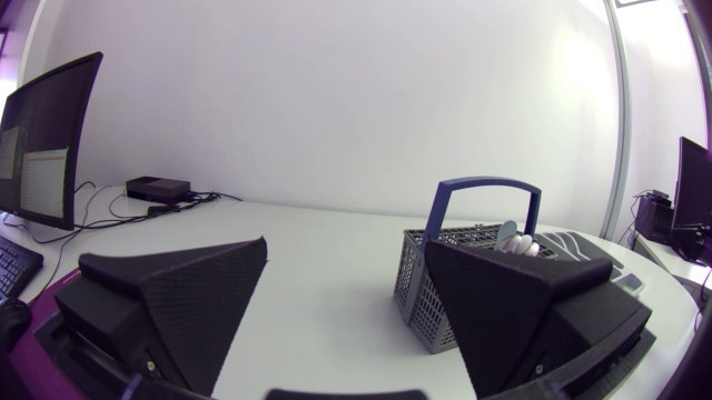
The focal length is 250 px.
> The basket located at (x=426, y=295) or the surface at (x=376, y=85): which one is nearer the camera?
the basket located at (x=426, y=295)
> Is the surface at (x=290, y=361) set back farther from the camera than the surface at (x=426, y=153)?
no
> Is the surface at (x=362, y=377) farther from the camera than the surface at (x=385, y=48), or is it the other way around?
the surface at (x=385, y=48)
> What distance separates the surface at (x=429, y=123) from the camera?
76.6 cm
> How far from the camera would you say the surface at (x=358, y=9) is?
69.0 cm
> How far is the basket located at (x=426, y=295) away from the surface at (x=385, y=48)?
71.8 cm
